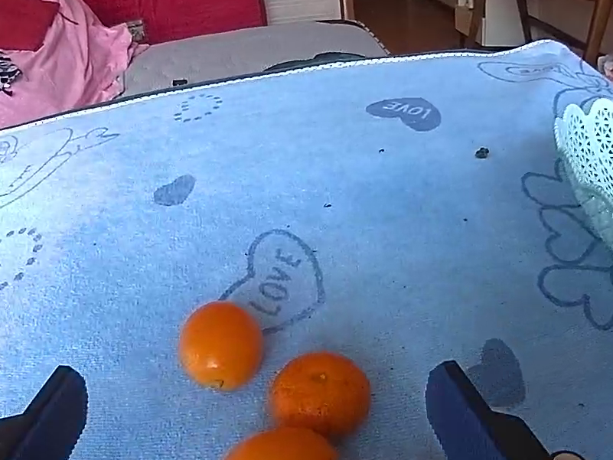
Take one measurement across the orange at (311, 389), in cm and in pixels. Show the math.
Real size ~ 3.9 cm
Endpoints: (273, 380), (370, 404)
Size in pixels = sqrt((370 - 273)**2 + (404 - 380)**2) = 100 px
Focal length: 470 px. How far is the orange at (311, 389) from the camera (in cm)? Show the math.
Depth = focal length * real size / size in pixels = 470 * 3.9 / 100 = 18.3 cm
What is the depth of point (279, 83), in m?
0.505
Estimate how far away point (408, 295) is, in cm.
23.6
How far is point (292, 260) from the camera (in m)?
0.270
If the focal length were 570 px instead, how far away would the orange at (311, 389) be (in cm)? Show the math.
Depth = focal length * real size / size in pixels = 570 * 3.9 / 100 = 22.2 cm
